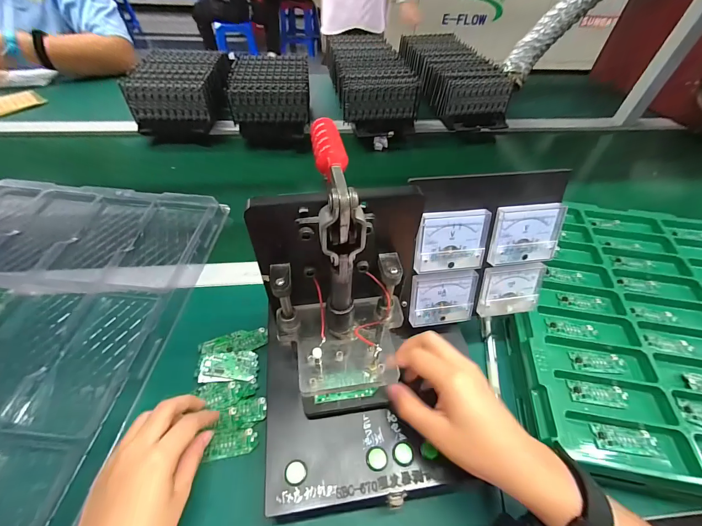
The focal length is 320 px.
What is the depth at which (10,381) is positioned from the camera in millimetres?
347

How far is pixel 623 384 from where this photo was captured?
34.1 centimetres

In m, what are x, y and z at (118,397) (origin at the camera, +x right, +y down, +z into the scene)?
(-0.243, 0.141, 0.333)

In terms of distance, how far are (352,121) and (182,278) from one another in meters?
0.494

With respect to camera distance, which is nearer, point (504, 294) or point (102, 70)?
point (504, 294)

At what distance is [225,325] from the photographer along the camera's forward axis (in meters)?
0.547

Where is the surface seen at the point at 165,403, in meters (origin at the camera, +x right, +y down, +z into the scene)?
(-0.165, 0.126, 0.283)

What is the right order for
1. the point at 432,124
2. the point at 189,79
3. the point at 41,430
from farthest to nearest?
the point at 432,124
the point at 189,79
the point at 41,430

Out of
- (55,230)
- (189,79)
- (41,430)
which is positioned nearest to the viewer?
(41,430)

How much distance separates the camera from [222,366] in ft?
1.177

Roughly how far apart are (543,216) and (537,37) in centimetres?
90.7

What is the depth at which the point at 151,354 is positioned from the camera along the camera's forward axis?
1.243ft

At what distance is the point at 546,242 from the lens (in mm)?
311

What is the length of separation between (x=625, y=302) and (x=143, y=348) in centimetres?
59.5

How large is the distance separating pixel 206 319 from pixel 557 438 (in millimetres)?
492

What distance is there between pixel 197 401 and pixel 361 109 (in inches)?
25.49

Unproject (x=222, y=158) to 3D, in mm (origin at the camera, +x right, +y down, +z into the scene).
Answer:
(-295, -241, 730)

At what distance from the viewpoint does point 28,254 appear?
1.546 feet

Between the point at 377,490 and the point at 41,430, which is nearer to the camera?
the point at 377,490

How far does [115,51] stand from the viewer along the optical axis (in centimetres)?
89.3

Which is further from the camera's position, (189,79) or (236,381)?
(189,79)

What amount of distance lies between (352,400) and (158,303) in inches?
11.12

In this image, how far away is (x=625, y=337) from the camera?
0.381 meters
